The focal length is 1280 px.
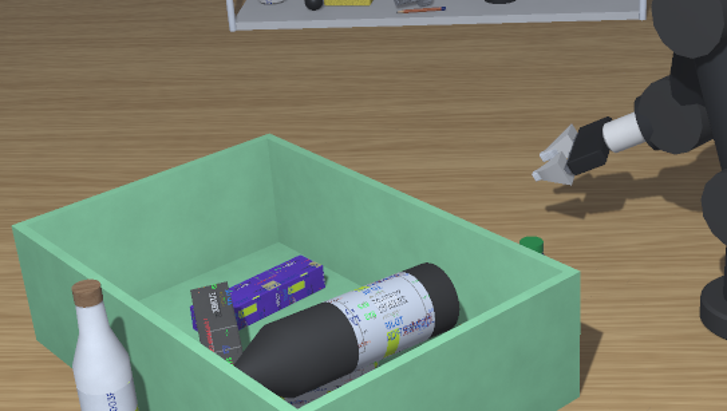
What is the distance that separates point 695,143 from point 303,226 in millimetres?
564

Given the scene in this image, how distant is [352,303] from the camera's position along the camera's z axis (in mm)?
1457

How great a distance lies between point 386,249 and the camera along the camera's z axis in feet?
5.555

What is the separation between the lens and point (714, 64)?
4.895 feet

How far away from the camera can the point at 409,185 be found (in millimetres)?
2066

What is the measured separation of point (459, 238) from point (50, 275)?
505 millimetres

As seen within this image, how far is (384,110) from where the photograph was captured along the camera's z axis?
2.368 metres

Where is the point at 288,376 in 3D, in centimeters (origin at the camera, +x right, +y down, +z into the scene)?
(-8.1, 18.6, 139.0)

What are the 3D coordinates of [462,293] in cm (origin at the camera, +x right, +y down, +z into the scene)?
(12.4, 11.0, 159.2)

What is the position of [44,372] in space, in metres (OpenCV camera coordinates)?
(-0.403, 0.212, 1.635)

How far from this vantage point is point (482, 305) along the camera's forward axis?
1.567m

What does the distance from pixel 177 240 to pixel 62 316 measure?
0.780 feet

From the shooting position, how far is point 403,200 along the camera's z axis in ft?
5.331

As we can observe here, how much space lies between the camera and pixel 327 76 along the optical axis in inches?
100.44

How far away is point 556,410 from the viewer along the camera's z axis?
4.845 feet
